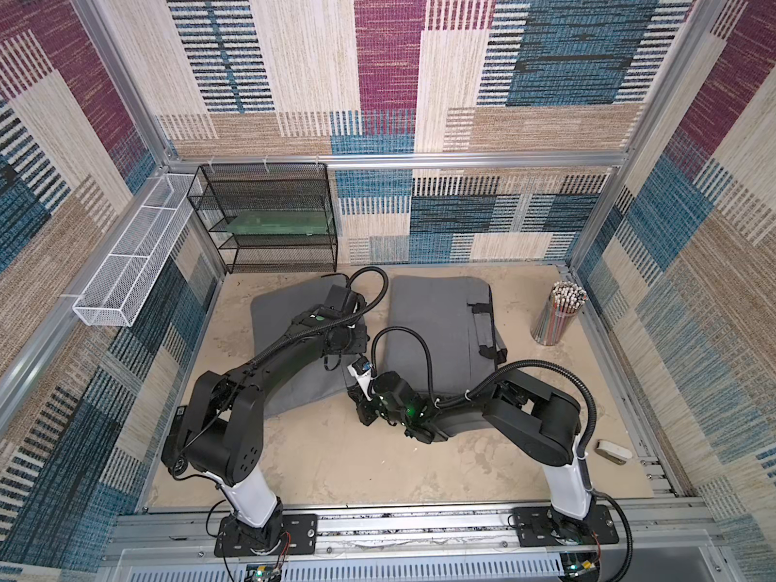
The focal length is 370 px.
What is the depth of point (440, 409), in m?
0.68
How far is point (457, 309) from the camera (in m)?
1.07
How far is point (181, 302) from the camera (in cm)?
103.2
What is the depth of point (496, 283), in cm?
119.5
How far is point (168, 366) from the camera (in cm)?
96.3
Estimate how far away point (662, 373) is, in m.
0.89
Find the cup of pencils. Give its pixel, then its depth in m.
(565, 299), 0.900 m
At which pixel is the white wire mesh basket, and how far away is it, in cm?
(112, 295), 71.3 cm
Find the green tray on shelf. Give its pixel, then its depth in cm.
(281, 223), 95.1 cm
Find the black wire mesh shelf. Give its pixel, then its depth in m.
(263, 217), 0.996 m
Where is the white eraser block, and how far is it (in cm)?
(617, 454), 81.7 cm
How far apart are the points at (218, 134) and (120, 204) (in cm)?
28.3
